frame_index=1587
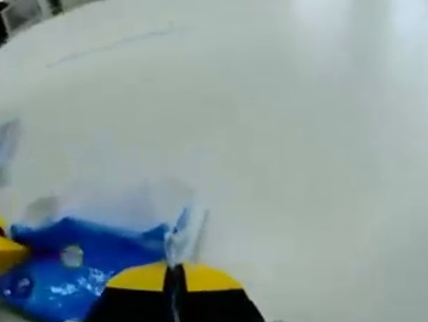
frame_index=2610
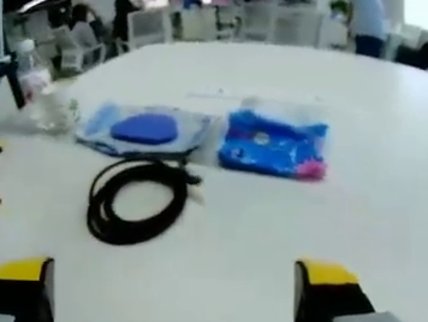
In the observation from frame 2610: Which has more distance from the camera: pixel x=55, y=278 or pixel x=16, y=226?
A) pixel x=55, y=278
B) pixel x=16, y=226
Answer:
B
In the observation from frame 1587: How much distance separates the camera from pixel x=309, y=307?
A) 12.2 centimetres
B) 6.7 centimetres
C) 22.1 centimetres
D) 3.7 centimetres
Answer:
A
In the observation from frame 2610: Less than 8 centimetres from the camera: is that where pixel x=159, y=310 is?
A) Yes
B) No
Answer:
B
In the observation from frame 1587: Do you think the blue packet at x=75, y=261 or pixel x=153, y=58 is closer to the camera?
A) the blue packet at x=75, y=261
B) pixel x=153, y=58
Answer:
A
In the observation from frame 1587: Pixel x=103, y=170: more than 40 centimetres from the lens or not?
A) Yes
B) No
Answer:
B
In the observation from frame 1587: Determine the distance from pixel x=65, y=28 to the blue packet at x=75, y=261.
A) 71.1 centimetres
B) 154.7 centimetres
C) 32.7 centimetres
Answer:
A
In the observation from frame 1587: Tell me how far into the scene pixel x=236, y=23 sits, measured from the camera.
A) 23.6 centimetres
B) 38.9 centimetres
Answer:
B
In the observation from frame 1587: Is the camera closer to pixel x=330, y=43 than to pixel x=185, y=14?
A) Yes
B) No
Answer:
A
